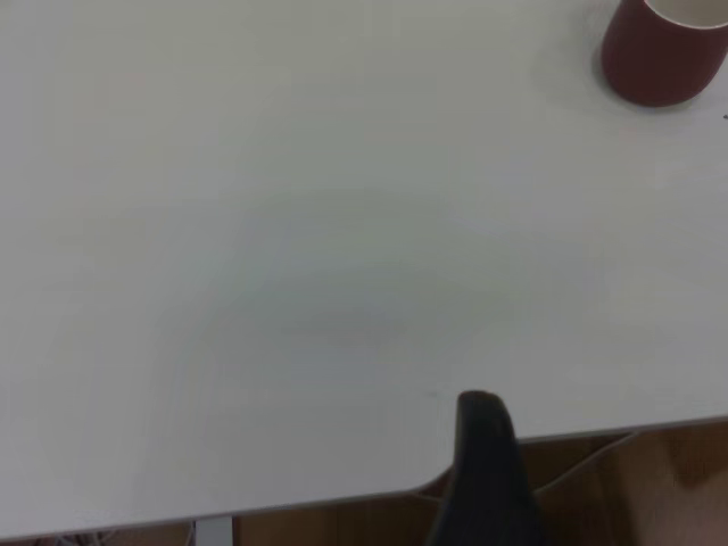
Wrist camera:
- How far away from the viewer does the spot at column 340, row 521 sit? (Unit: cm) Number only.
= 114.1
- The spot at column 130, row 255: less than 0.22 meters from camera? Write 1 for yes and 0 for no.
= 0
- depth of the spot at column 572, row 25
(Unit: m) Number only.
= 0.616
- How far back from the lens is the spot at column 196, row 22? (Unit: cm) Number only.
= 61.3
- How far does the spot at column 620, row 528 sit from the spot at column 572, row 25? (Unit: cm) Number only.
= 87.2
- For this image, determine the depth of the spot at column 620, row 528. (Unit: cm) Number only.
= 116.5
